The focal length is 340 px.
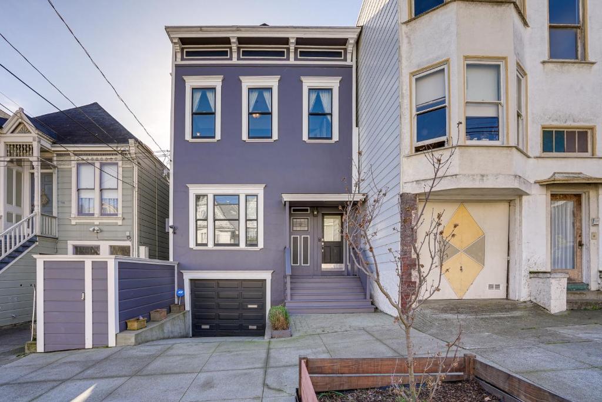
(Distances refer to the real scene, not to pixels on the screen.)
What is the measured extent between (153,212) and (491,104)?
38.2 ft

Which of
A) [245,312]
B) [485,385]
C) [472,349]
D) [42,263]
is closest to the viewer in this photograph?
[485,385]

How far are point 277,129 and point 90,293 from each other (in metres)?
6.82

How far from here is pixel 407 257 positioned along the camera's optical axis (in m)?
7.32

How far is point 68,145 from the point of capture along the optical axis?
11422 mm

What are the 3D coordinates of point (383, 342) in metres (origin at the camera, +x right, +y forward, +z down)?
(1.47, 6.02, 2.51)

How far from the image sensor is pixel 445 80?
24.1ft

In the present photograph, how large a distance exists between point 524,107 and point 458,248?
3.72 m

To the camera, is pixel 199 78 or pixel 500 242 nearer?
pixel 500 242

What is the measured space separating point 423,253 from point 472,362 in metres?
4.51

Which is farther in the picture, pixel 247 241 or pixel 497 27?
pixel 247 241

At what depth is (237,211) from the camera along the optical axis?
35.5ft

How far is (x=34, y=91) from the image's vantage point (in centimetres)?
775

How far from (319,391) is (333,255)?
25.3ft

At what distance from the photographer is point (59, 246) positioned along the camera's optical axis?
11570 millimetres

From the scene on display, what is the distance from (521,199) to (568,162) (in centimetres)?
147

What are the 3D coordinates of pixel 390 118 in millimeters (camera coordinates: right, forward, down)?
(2222, 8461, -2068)

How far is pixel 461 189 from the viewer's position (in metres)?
7.13

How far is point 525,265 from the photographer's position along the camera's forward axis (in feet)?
25.5

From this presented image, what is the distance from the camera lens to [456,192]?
7375 mm

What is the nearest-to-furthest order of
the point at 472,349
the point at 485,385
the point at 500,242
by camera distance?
the point at 485,385, the point at 472,349, the point at 500,242

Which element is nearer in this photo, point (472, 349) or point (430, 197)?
point (472, 349)

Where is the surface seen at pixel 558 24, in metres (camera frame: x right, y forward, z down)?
(6.33, 8.35, -4.34)
